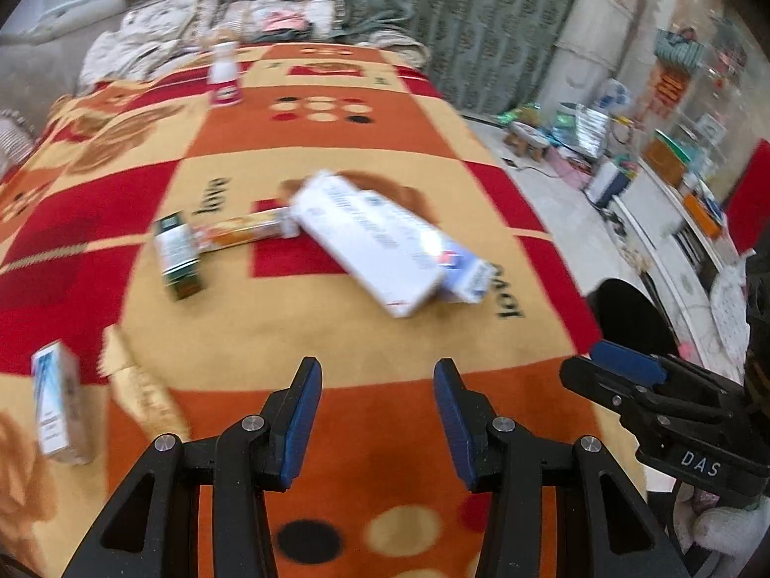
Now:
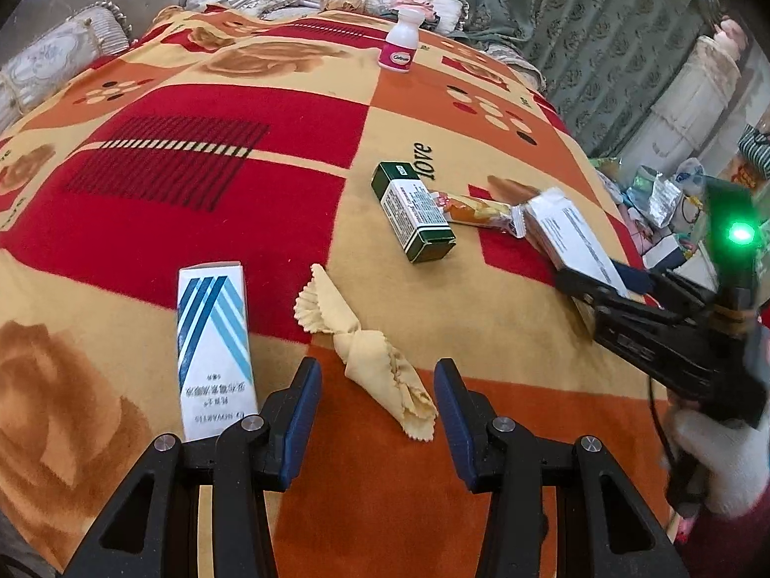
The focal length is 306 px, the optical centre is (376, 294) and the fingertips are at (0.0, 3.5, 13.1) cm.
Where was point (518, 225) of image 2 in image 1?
[287, 226]
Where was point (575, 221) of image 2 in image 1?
[339, 199]
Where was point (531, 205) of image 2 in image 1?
[297, 201]
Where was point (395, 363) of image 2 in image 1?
[141, 390]
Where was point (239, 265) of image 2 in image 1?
[59, 342]
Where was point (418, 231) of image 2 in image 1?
[165, 275]
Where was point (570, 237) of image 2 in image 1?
[337, 218]
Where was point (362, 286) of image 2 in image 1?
[142, 332]
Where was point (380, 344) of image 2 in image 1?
[130, 376]
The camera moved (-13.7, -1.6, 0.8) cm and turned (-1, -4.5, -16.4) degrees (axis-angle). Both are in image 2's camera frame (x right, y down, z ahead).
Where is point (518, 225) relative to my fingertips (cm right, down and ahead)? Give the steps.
Same point in image 1: (287, 226)
Lens distortion: too large to triangulate
Depth ≈ 20.8 cm
Right of the camera ≈ 10.6 cm
Down from the camera ≈ -5.2 cm
Offset = (right, down, depth) − fingertips = (10.6, -5.2, 20.8) − (0.0, 3.5, 13.1) = (10.6, -8.7, 7.7) cm
Between the fingers? no
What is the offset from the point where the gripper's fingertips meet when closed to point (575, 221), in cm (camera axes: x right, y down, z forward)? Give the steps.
Same point in image 1: (339, 199)
Lens distortion: too large to triangulate
Depth ≈ 19.3 cm
Right of the camera ≈ 15.1 cm
Down from the camera ≈ -5.5 cm
Offset = (right, down, depth) − fingertips = (15.1, -5.5, 19.3) − (0.0, 3.5, 13.1) = (15.1, -9.0, 6.2) cm
Between the fingers? no
